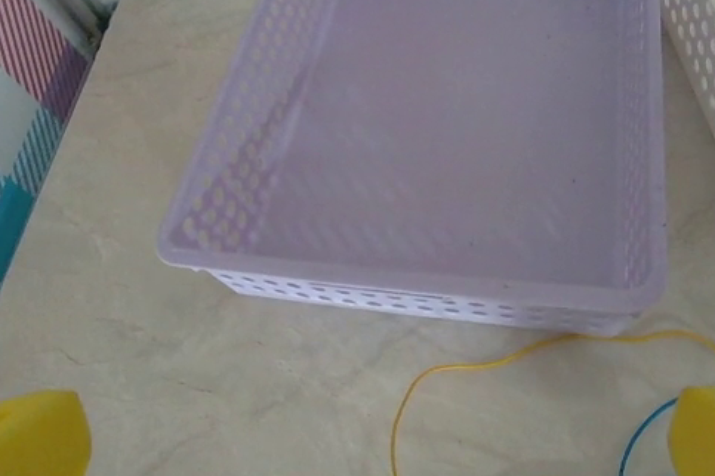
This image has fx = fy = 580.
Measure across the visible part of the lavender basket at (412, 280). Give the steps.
Real size: about 25.2 cm
Edges: (224, 88), (662, 88)
Size in pixels = 662 - 224 = 438 px
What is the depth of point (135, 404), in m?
0.361
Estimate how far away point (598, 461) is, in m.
0.283
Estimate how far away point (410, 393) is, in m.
0.323
